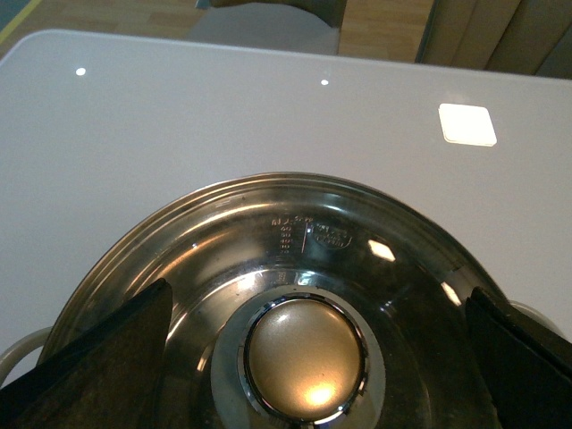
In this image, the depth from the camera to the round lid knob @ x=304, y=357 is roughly 11 cm.
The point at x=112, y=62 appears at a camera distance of 52 cm.
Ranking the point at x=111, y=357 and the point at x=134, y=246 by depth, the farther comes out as the point at x=134, y=246.
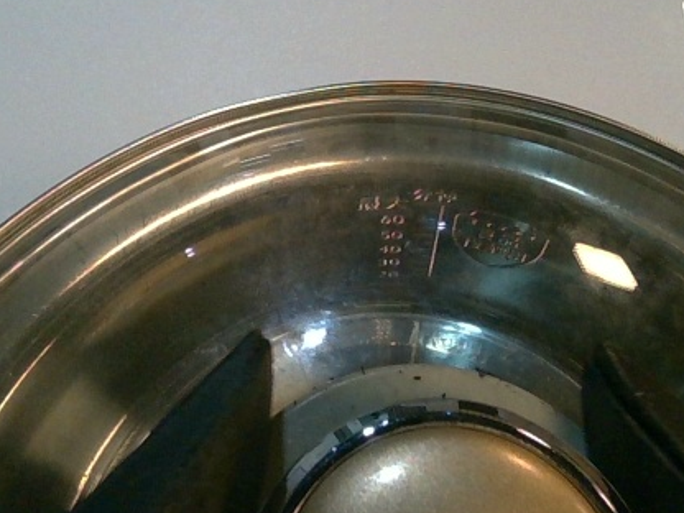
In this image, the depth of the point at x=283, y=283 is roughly 18 cm.
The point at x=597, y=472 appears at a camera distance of 8 cm.
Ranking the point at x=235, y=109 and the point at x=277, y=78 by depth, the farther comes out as the point at x=277, y=78.
